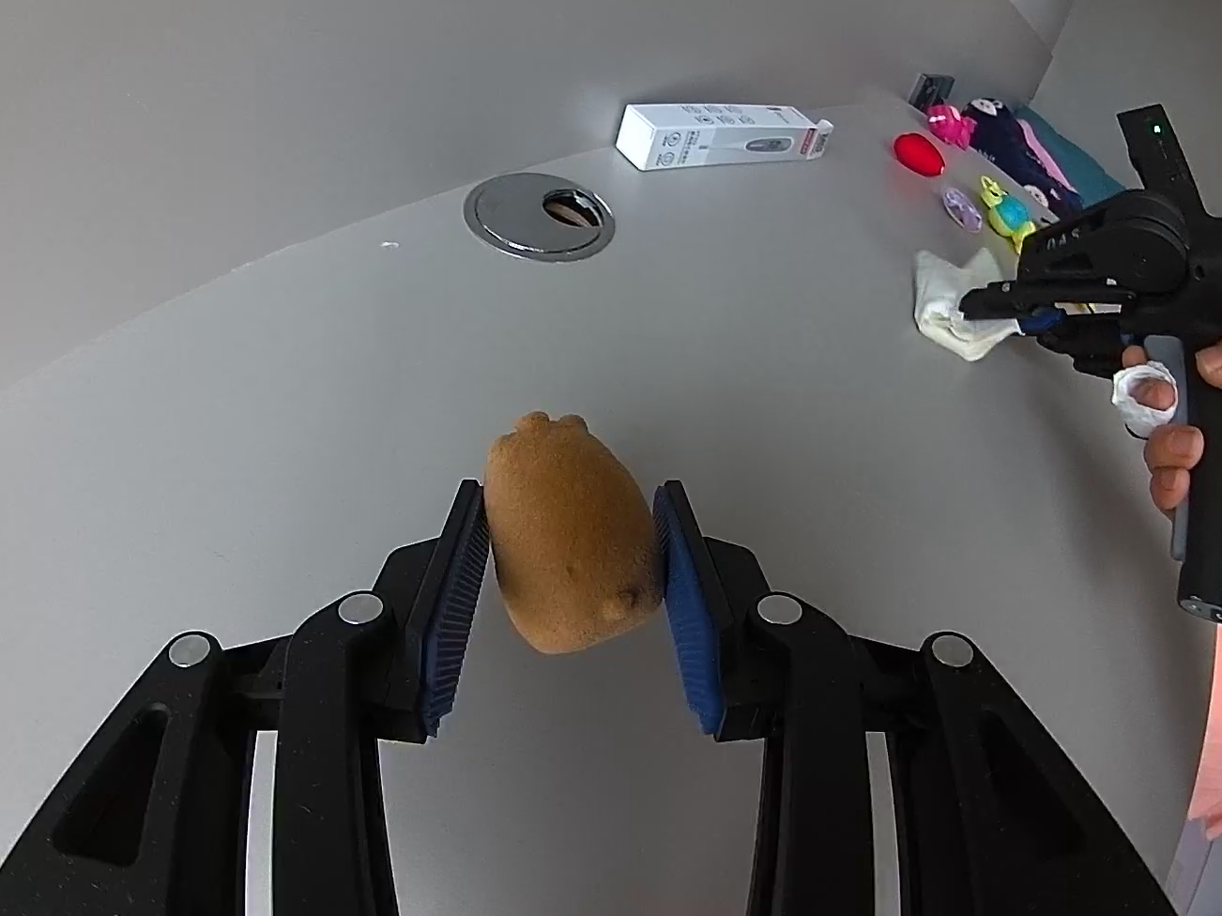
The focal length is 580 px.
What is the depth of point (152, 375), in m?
0.16
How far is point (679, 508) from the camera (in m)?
0.10
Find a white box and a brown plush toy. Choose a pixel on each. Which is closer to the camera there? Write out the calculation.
White box: pixel (662, 134), depth: about 28.0 cm
Brown plush toy: pixel (568, 516), depth: about 10.2 cm
Comparison: 10.2 < 28.0
Closer: brown plush toy
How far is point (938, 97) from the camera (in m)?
0.66
